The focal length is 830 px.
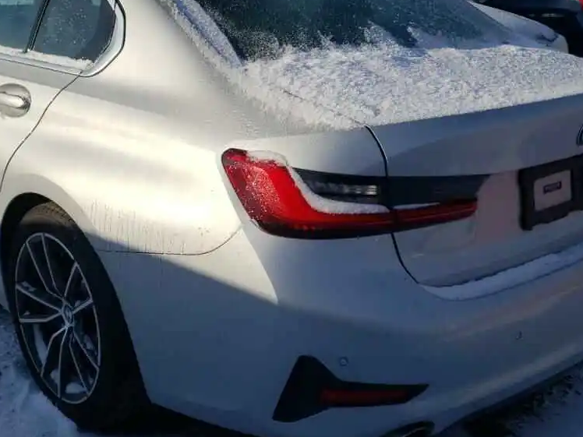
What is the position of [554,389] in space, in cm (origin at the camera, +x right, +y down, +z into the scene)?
(92, 60, 298)

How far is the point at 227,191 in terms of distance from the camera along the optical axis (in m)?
1.99

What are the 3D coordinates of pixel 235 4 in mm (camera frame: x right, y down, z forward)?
(-172, -657, 2553)

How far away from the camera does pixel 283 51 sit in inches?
94.8

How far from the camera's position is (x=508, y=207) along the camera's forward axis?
7.08 ft

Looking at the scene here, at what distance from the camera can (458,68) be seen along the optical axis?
8.17 feet

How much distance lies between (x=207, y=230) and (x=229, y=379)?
385mm

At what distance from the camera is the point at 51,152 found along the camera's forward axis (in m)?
2.45

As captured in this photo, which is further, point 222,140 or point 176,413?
point 176,413

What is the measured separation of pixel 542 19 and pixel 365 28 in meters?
5.20

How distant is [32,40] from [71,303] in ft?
3.04

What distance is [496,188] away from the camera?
2.12m

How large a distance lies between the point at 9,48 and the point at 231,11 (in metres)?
0.87

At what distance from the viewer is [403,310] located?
195 cm

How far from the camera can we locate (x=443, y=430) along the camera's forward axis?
214 cm

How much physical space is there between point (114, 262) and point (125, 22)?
733mm

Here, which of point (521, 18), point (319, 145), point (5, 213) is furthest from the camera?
point (521, 18)

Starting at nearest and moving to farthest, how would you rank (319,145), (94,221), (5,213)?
1. (319,145)
2. (94,221)
3. (5,213)

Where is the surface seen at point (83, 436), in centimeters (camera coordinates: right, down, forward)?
(-66, 69, 257)

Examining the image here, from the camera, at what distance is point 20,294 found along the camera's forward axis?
8.99ft

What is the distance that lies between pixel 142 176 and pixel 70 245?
1.30ft

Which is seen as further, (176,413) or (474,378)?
(176,413)

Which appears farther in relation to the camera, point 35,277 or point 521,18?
point 521,18
